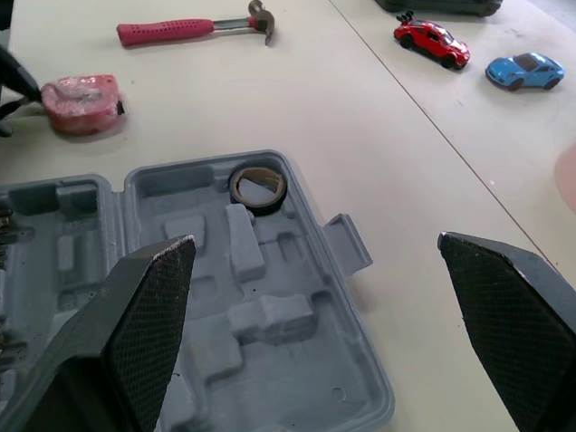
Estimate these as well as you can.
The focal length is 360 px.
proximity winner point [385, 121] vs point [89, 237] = point [89, 237]
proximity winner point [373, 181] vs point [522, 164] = point [373, 181]
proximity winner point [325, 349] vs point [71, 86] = point [325, 349]
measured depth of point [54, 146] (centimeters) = 28.5
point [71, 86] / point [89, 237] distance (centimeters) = 15.6
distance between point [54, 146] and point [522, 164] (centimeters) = 42.5
